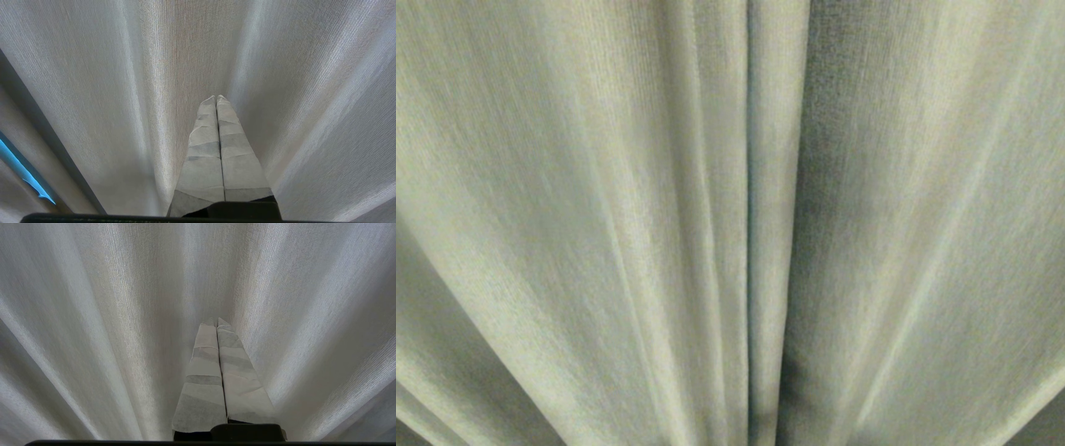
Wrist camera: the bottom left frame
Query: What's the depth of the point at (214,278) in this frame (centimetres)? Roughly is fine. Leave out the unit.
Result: 23
